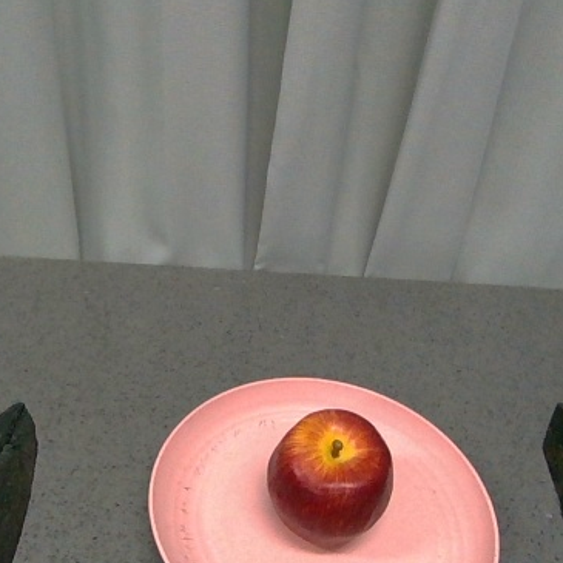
Looking down from my wrist, is the apple seen at (330, 471) off to my left? (yes/no) Answer: no
Camera distance of the apple seen at (330, 471), in millimetres? Number only. Answer: 369
What vertical correction in the tool frame aligns the tool tip with the apple seen at (330, 471), in millimetres? Answer: down 200
